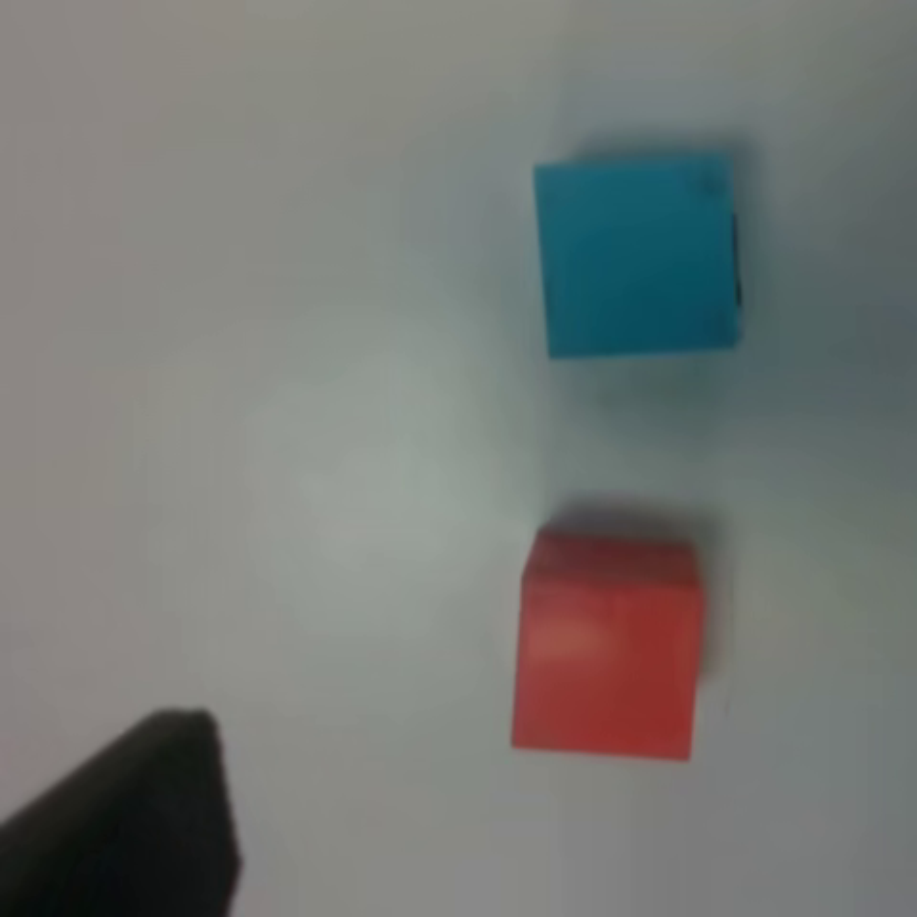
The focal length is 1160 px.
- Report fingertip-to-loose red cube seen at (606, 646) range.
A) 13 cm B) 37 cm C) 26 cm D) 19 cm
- A
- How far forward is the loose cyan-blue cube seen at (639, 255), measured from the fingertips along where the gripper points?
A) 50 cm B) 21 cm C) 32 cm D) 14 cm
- D
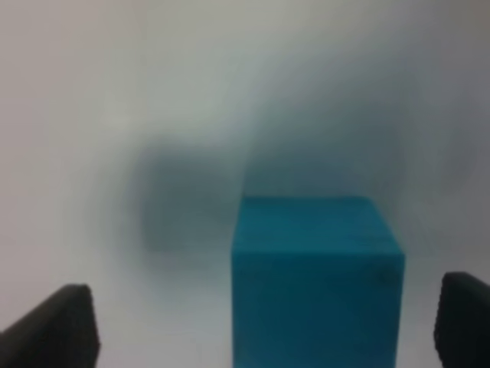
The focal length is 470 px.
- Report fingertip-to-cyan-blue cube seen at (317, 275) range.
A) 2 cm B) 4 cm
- A
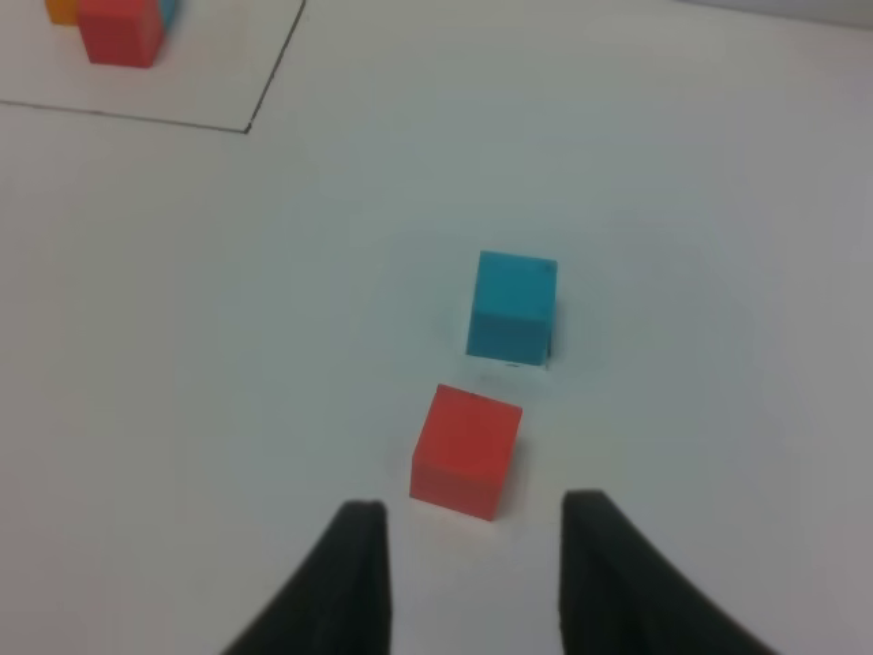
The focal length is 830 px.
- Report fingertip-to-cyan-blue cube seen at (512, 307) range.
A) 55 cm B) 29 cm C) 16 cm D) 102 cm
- B
